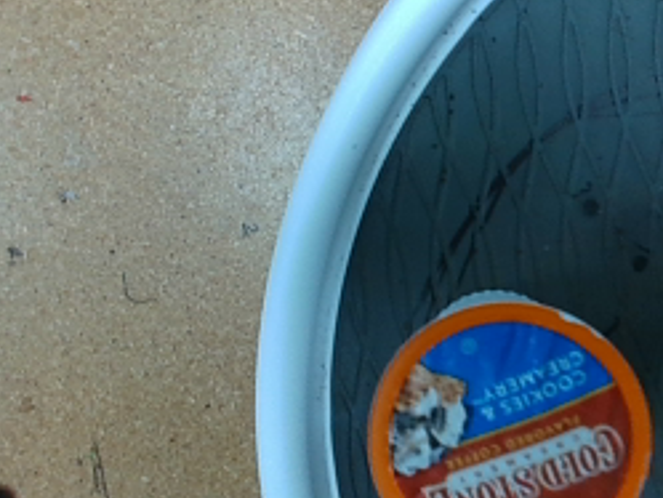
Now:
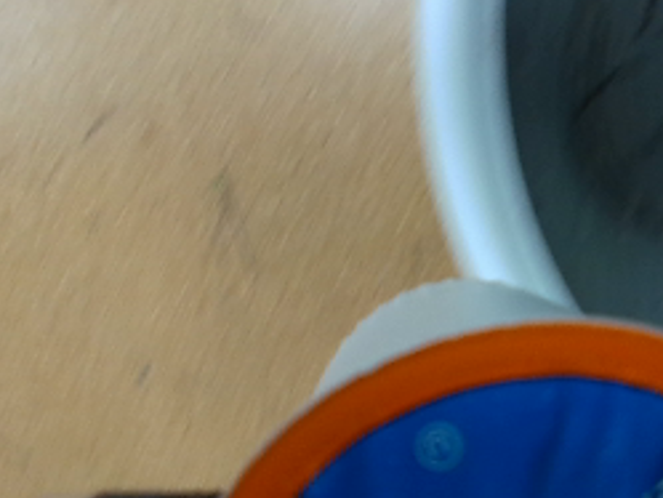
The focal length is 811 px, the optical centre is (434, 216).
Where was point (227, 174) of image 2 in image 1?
[104, 443]
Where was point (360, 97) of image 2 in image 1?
[241, 367]
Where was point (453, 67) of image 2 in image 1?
[279, 421]
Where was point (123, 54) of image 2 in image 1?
[10, 327]
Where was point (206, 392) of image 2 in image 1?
out of view
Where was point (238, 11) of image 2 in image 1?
[126, 289]
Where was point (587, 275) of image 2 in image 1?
out of view
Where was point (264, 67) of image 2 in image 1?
[148, 340]
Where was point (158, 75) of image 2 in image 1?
[42, 348]
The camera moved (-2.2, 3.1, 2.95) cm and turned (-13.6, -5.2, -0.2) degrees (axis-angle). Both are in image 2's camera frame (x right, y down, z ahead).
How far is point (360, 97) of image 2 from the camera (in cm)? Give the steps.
Match in image 1: (241, 367)
Lens distortion: small
Corrected for the turn = (241, 367) rotated by (13.6, 5.2, 0.2) degrees = (320, 171)
Disparity in y = 171 - 97 = 74 px
Pixels from centre = 171 - 216 = -45 px
Depth = (focal length * move down - pixels from centre * move ahead) / disparity = (811 * 3.1 - (-45) * 2.95) / 74 = (2514.1 - (-132.75)) / 74 = 2646.85 / 74 = 35.8 cm
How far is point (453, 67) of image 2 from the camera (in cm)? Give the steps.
Match in image 1: (279, 421)
Lens distortion: small
Corrected for the turn = (279, 421) rotated by (13.6, 5.2, 0.2) degrees = (358, 222)
Disparity in y = 222 - 67 = 155 px
Pixels from centre = 222 - 216 = 6 px
Depth = (focal length * move down - pixels from centre * move ahead) / disparity = (811 * 3.1 - 6 * 2.95) / 155 = (2514.1 - 17.7) / 155 = 2496.4 / 155 = 16.1 cm
